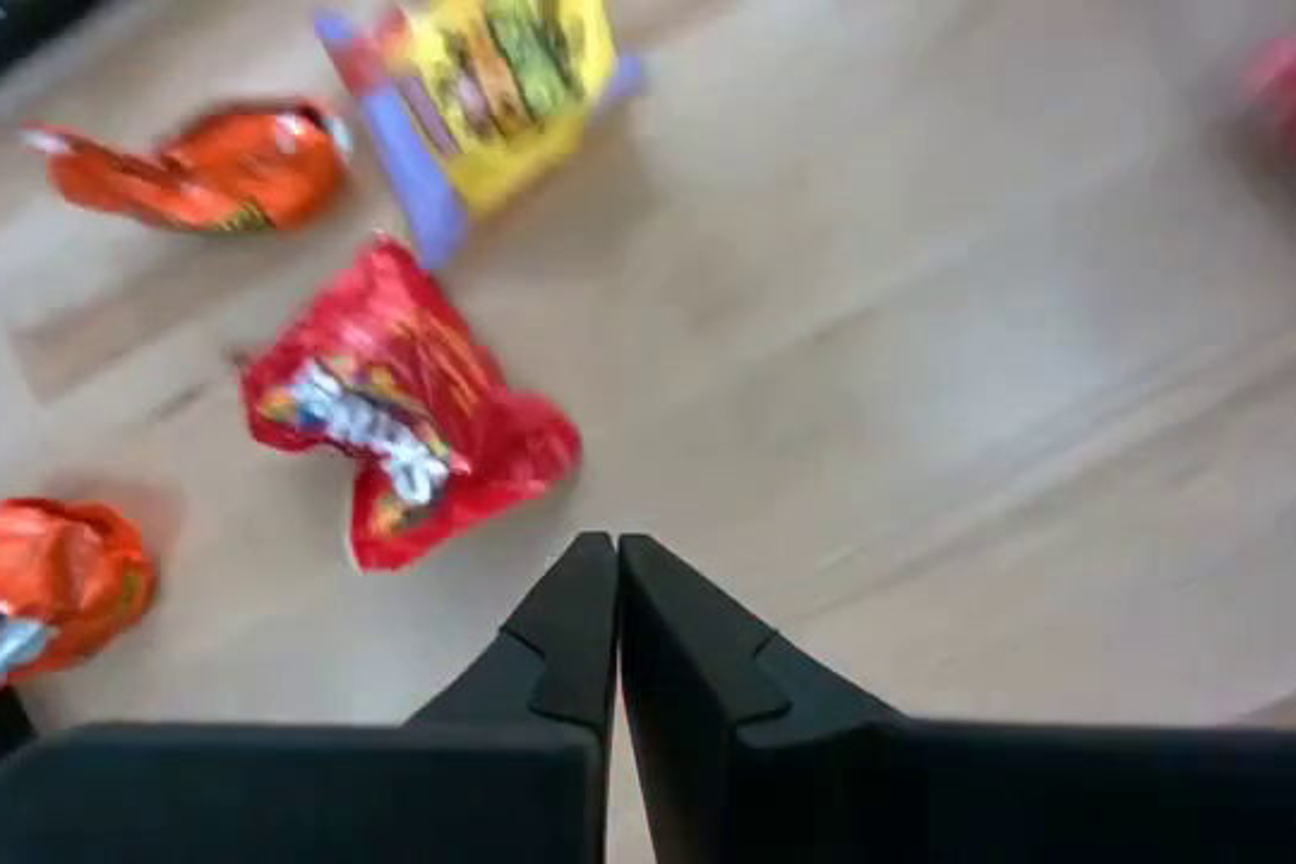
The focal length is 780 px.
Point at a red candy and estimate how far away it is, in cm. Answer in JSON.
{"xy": [406, 430], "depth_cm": 20.4}
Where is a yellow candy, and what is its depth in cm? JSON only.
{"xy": [486, 58], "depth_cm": 20.2}
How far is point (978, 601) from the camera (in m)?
0.20
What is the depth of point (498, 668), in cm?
6.7
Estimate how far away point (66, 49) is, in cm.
23.3
